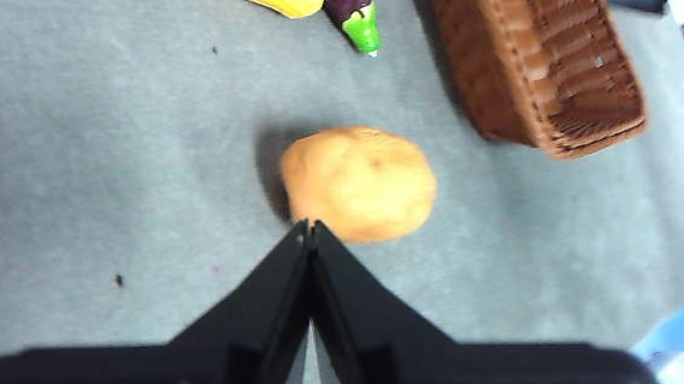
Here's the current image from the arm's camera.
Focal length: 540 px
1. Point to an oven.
This image doesn't seem to have an oven in it.
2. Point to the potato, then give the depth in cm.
<359, 184>, 24 cm
